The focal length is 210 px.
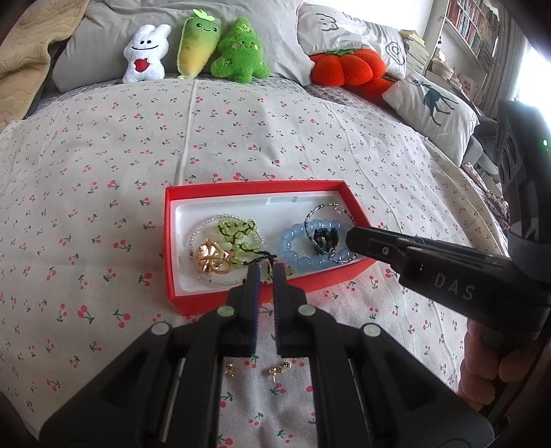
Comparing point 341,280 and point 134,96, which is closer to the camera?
point 341,280

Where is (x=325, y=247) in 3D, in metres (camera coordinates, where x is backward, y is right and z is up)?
(-0.171, 0.049, -0.026)

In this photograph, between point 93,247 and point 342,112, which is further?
point 342,112

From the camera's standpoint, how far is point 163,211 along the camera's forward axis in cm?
20.1

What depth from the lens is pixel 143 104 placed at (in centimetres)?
27.9

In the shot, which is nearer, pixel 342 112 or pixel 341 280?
pixel 341 280

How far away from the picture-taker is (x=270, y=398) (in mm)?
120

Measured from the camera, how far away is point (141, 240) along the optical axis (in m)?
0.175

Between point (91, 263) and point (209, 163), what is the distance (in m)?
0.178

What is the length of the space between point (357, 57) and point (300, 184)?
735 mm

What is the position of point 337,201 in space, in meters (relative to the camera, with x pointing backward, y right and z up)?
(-0.213, 0.074, 0.016)

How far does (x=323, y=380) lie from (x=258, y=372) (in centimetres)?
12.2

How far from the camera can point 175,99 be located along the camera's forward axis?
30.0 cm

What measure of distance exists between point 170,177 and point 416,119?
0.806 metres

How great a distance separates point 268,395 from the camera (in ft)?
0.400

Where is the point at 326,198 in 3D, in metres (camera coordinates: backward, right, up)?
(-0.212, 0.062, 0.019)

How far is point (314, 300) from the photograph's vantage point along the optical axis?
18.3cm

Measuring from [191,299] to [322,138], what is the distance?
1.127 feet

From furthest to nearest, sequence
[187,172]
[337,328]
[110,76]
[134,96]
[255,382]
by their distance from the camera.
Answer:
[110,76]
[134,96]
[187,172]
[255,382]
[337,328]

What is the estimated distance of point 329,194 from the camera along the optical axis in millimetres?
216

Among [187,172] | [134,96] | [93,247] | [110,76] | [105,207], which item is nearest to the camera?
[93,247]

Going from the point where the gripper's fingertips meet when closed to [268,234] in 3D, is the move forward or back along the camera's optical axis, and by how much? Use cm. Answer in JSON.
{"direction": "forward", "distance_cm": 4.8}

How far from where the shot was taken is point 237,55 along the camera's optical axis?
0.418 m

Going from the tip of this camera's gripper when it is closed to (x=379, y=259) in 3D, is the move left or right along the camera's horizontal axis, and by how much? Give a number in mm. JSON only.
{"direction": "right", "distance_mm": 73}

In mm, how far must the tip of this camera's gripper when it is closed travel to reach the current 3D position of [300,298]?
48

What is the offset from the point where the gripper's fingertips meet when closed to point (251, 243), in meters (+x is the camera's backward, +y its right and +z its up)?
(-0.034, -0.012, 0.014)

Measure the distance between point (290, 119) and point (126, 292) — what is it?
1.166 feet
